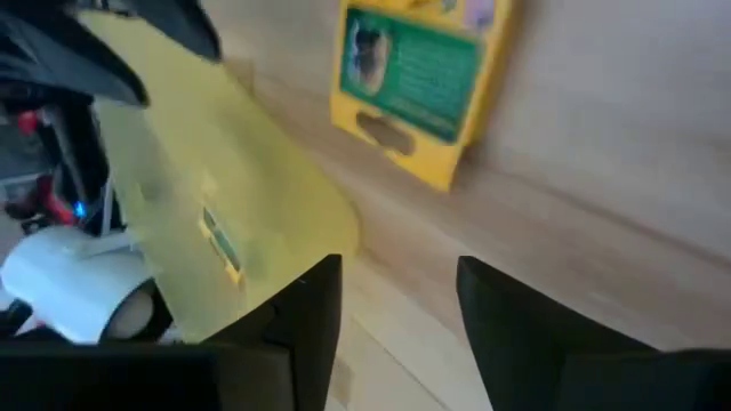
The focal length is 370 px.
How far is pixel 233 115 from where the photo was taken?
25.5 cm

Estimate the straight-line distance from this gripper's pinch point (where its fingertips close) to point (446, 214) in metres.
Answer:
0.049

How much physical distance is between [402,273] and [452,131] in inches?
3.15

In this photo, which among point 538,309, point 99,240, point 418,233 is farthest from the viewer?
point 99,240

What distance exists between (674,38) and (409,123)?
77 mm

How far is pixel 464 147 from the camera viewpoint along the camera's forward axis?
13.5cm

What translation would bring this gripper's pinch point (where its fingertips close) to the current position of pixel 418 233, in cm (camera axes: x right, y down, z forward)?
(1.3, -0.7, 5.5)

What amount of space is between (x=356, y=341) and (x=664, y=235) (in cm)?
17.5

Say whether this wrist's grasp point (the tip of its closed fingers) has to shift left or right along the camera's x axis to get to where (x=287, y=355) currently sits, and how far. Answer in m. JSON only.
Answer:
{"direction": "left", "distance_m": 0.022}

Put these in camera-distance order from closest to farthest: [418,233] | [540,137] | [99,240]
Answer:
[540,137] < [418,233] < [99,240]

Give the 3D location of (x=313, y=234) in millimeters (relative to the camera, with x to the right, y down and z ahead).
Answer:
(-29, 16, 211)

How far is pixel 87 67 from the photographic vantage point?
0.115 metres

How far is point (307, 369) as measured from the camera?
0.069 m

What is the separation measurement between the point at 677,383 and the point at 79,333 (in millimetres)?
474

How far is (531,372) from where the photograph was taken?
6.7cm

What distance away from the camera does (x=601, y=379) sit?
50 millimetres

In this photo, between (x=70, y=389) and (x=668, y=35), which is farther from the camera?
(x=668, y=35)

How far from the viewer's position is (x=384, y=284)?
0.193 metres

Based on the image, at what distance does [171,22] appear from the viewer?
0.442 ft

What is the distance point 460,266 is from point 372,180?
0.084 meters

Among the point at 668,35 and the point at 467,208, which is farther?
the point at 467,208

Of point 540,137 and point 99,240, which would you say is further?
point 99,240

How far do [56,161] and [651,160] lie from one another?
1.121 metres

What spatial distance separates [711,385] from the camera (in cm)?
3.6

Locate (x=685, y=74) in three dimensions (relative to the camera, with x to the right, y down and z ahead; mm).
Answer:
(75, -31, 86)

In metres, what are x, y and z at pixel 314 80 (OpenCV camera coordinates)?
(-0.026, -0.065, 0.190)

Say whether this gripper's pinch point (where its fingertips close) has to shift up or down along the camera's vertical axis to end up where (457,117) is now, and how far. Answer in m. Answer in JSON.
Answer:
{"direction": "up", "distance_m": 0.048}
